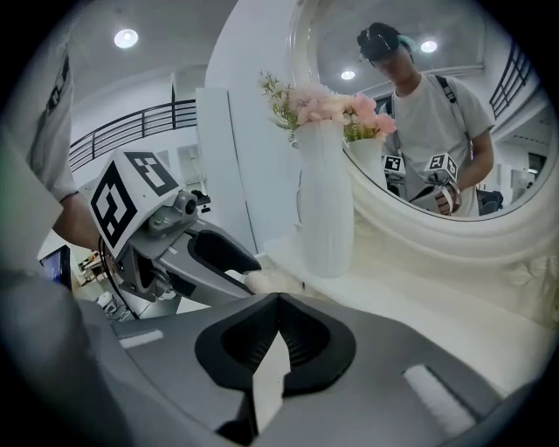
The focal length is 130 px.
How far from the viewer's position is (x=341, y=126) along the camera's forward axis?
5.91 inches

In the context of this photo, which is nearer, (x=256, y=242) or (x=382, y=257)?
(x=382, y=257)

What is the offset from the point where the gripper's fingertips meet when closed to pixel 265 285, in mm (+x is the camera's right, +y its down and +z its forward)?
(-9, 15, 38)

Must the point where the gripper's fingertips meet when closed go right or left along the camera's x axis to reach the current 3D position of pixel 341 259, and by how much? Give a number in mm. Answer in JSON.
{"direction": "right", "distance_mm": 107}

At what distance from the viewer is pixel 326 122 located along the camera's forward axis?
0.14 meters

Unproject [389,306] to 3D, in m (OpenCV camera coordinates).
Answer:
(0.144, 0.104, 0.126)

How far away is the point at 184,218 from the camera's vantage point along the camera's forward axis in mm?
128

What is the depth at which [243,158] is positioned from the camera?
83.5 centimetres

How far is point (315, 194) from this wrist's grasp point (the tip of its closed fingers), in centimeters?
13.7

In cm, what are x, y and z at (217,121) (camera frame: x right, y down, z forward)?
(-47.7, -79.6, 79.6)

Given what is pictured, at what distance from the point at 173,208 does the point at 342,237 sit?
222mm

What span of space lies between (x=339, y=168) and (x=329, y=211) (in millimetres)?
64

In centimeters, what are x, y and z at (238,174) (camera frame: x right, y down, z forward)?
(-32.2, -40.2, 95.7)

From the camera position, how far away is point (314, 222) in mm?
194

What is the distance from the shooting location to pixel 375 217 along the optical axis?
0.621ft

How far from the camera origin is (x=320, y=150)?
0.536 ft

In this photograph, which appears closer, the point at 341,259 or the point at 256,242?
the point at 341,259

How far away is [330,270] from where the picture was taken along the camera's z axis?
0.20 m

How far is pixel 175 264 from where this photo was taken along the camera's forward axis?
91mm

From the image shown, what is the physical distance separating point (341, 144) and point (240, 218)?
3.182 feet

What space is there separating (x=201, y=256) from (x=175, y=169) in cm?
315.6

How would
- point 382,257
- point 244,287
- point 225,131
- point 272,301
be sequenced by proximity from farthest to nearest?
point 225,131 > point 382,257 > point 244,287 > point 272,301

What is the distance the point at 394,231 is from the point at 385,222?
2.0 centimetres

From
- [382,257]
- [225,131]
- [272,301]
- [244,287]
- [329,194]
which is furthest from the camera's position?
[225,131]

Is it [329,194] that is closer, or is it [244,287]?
[244,287]

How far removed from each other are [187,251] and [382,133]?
380 millimetres

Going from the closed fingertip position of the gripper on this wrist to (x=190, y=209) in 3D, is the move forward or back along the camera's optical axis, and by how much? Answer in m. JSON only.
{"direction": "forward", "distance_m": 0.028}
